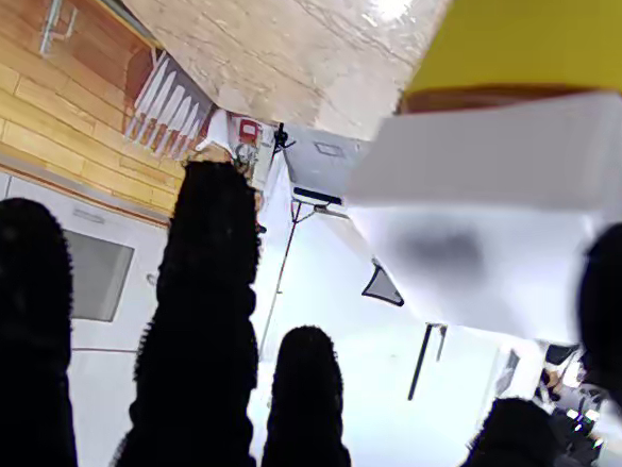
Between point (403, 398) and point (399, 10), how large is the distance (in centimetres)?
360.0

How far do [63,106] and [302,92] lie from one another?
31.0 cm

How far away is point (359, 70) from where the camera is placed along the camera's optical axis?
67.0 centimetres

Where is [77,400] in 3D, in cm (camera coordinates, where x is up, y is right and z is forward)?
(-24.9, -34.8, 82.6)

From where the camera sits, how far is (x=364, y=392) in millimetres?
4005

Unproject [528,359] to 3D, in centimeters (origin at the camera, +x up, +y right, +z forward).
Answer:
(-49.5, 84.6, 233.7)

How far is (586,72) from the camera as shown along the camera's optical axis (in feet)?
0.460

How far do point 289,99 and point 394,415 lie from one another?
3417 mm

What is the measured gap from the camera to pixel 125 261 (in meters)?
0.877

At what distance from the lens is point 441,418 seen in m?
3.754

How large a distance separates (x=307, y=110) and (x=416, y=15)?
1.153ft

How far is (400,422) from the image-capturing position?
388.7 cm

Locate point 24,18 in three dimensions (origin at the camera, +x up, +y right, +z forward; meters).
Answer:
(0.240, -0.321, 0.633)

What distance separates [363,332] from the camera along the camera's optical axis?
3.965 metres

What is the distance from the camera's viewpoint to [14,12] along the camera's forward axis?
2.024 feet

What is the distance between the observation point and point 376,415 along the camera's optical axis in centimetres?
397.3
